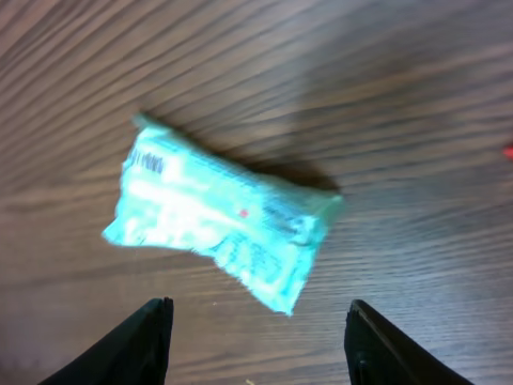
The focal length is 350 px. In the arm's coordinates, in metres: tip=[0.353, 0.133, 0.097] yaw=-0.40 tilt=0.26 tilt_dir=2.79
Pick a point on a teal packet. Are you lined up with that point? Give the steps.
Teal packet: pixel (177, 175)
Spot straight below the gripper: (307, 174)
Offset right in the picture ≈ -0.065 m
Offset up in the picture ≈ 0.001 m
Picture right, in the arm's axes = (cos(yaw), sin(yaw)) = (cos(-0.40), sin(-0.40)) = (0.921, -0.389)
Picture up, in the arm's axes = (-sin(yaw), cos(yaw)) = (0.389, 0.921)
Move = offset right · picture right + offset up · picture up = -0.065 · (0.921, -0.389) + 0.001 · (0.389, 0.921) = (-0.059, 0.026) m
Target = tip + move = (0.353, 0.133) + (-0.059, 0.026) = (0.294, 0.159) m
Length of the move = √((-0.059)² + 0.026²) = 0.064 m
Lined up (within 0.02 m)? 0.064 ≥ 0.02, so no
